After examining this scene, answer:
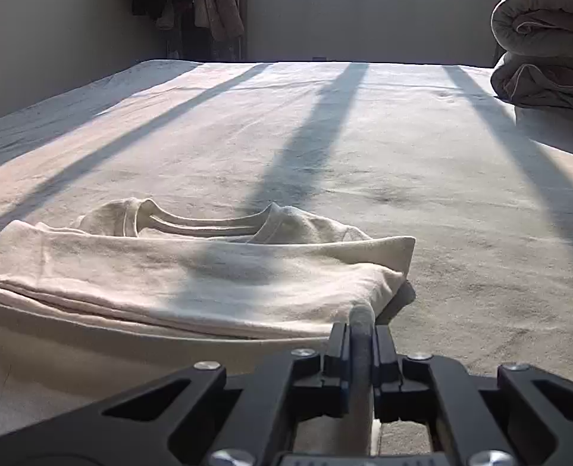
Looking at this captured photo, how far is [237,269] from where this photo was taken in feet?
1.059

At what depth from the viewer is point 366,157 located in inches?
21.51

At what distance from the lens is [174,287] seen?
0.310 m

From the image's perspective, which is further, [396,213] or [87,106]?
[87,106]

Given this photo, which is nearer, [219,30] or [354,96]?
[354,96]

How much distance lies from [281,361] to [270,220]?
11.01 inches

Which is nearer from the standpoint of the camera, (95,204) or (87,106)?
(95,204)

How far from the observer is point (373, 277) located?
0.281 meters

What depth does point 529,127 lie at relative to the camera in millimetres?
628

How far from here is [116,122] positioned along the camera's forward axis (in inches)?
34.55

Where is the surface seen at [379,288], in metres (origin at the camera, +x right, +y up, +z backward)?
(0.059, -0.035, -0.276)

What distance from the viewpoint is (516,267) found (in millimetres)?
300

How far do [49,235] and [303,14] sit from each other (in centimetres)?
241.9

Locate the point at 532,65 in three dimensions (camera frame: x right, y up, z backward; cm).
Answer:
(49.6, 34.9, -76.2)

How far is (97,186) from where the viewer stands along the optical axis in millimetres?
541

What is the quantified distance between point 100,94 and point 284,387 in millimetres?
1424

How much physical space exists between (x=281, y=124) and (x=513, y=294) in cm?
53.2

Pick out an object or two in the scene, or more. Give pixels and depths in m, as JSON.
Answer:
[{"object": "cream shirt", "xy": [193, 272], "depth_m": 0.328}, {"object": "bed", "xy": [478, 201], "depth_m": 0.408}]
